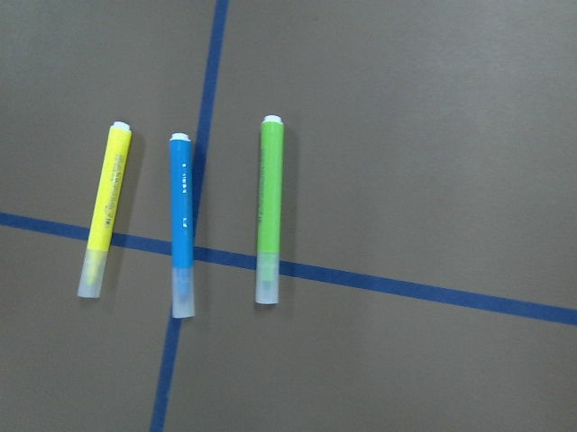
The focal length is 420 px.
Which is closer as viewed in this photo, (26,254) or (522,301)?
(522,301)

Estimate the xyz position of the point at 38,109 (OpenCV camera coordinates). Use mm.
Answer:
(-190, -80, 315)

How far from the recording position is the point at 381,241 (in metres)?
0.274

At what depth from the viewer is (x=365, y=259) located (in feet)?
0.900

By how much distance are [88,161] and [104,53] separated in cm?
8.3

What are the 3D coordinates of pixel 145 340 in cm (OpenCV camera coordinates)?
(-10.0, 8.8, 29.0)

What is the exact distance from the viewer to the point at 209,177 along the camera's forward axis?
29.3cm

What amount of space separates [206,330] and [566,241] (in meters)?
0.240

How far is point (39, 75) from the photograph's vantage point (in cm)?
31.8

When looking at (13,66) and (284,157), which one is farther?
(13,66)

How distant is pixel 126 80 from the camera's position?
307mm

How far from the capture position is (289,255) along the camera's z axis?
28.2 centimetres

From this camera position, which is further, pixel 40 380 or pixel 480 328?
pixel 40 380

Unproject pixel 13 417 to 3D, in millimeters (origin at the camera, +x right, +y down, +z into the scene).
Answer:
(-202, 149, 303)

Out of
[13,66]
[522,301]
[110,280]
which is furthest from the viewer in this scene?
[13,66]

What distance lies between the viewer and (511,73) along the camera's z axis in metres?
0.273

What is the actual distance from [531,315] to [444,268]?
5.9 centimetres

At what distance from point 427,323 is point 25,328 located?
0.285 meters

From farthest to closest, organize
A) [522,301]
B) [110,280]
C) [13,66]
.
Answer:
[13,66], [110,280], [522,301]

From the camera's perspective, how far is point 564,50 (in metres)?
0.270

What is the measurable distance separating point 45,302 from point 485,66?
0.350 meters

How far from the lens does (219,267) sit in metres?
0.288

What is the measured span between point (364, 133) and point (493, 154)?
84 millimetres
